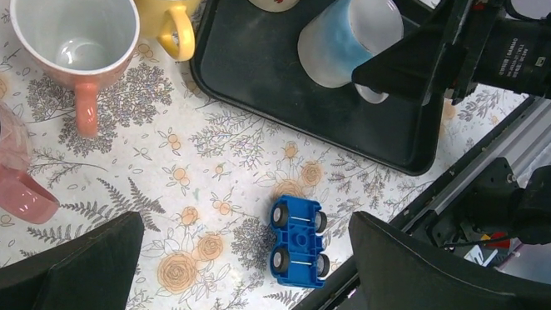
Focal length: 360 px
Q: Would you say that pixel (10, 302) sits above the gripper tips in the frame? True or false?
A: false
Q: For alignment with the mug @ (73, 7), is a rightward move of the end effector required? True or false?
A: false
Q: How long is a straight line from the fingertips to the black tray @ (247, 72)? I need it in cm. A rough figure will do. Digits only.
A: 29
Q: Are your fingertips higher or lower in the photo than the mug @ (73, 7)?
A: lower
